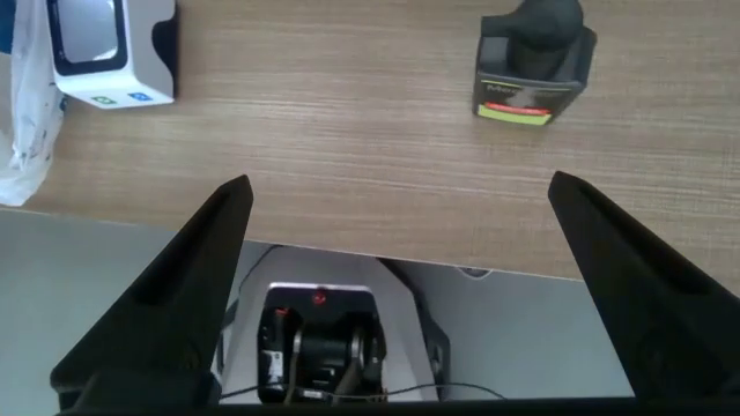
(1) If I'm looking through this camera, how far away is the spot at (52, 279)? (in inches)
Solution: About 52 inches
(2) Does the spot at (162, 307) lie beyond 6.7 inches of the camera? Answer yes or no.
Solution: No
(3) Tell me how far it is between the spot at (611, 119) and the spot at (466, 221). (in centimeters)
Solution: About 14 centimeters
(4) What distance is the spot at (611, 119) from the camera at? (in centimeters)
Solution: About 30 centimeters
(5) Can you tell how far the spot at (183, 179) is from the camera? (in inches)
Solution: About 15 inches
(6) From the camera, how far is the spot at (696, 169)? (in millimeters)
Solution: About 291 millimeters
